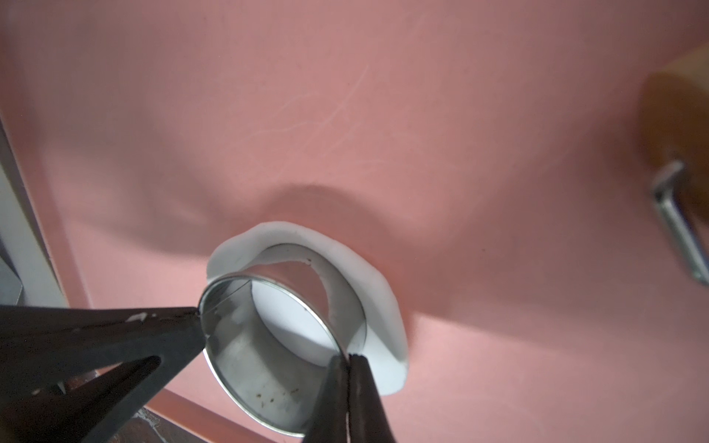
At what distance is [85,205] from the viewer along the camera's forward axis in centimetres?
17.3

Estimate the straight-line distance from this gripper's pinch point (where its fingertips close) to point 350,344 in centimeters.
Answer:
0.7

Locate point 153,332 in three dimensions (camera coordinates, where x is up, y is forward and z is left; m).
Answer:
(-0.038, 0.092, 0.071)

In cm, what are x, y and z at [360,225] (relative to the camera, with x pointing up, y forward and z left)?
(-0.1, 10.7, -0.6)

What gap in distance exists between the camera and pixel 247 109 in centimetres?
11.0

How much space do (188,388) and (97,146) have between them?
17.2cm

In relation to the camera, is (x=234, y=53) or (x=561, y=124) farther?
(x=234, y=53)

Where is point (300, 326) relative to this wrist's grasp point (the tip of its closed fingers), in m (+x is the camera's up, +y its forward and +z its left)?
(0.002, 0.030, 0.024)

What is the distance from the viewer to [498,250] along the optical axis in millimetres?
91

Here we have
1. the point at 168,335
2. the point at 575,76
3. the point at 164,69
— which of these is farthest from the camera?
the point at 164,69

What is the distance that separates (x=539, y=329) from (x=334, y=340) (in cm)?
7.8

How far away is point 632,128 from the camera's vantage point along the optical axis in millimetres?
71

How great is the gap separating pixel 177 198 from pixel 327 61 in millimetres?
109

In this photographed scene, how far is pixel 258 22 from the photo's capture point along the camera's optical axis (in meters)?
0.098

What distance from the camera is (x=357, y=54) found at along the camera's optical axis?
3.52 inches

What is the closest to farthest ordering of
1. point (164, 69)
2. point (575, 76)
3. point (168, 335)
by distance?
1. point (575, 76)
2. point (168, 335)
3. point (164, 69)

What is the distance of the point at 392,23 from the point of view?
0.274 feet

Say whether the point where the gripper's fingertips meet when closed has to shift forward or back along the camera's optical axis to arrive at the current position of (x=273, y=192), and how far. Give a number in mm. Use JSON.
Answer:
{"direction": "forward", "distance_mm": 22}

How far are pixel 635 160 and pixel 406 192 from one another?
6.6 centimetres

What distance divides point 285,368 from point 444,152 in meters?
0.119

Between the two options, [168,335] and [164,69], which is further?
[164,69]

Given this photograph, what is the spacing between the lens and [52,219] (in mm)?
181

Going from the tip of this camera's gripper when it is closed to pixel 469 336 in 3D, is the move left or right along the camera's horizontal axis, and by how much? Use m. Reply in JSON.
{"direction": "right", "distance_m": 0.051}

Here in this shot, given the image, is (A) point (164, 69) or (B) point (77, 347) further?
(A) point (164, 69)

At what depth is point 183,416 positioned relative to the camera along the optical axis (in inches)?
7.55

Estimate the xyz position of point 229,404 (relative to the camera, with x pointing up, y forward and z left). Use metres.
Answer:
(-0.122, 0.179, 0.084)

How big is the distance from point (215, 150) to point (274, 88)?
44 mm
